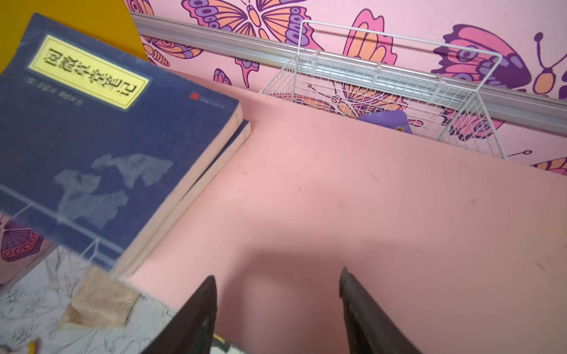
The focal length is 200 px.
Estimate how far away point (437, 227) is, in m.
0.134
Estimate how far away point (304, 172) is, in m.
0.160
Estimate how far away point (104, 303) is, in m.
0.425
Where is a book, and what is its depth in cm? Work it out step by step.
Pixel: (115, 133)
Edge pixels: (46, 236), (142, 59)
Span in the image = √((142 - 46)² + (236 - 59)²) = 201 px
Actual span ≈ 13.5 cm
Distance = focal length × actual span / span in the image = 200 × 13.5 / 201 = 13.4 cm
